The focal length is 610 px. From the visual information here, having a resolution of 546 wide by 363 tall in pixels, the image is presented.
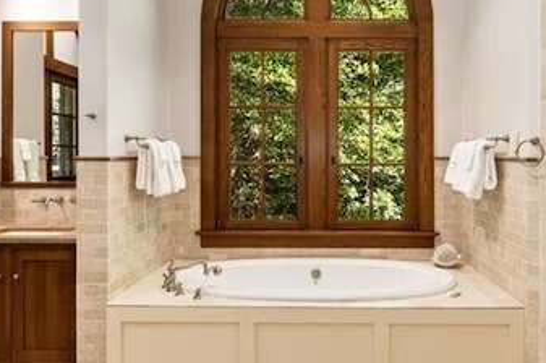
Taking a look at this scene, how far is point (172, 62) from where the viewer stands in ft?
14.6

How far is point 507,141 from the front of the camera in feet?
11.1

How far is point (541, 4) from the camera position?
3050mm

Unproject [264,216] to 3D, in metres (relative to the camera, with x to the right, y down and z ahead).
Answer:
(-0.05, 0.25, 4.51)

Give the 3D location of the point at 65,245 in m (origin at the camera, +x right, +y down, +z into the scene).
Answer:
(-1.16, 0.36, 3.55)

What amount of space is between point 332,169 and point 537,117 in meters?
1.67

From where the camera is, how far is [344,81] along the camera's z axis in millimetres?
4433

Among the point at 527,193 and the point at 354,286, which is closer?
the point at 527,193

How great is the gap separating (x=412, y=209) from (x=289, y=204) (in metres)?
0.91

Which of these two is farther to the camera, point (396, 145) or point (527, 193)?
point (396, 145)

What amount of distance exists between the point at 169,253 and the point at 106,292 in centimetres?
104

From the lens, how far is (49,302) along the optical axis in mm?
3595

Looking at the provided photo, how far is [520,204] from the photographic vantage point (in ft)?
10.6

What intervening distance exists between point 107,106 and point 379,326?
1.90m

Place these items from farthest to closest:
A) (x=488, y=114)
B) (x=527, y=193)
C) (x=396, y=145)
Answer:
(x=396, y=145) → (x=488, y=114) → (x=527, y=193)

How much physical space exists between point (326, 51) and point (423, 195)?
1267 millimetres

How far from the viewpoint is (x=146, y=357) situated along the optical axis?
338cm

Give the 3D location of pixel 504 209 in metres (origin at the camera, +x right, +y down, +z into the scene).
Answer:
(1.36, 0.17, 3.48)

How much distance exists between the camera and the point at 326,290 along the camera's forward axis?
13.8ft

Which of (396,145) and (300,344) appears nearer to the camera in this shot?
(300,344)

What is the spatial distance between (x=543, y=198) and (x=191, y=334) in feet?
6.55

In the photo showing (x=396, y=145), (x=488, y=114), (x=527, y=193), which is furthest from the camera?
(x=396, y=145)

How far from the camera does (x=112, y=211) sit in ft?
11.4
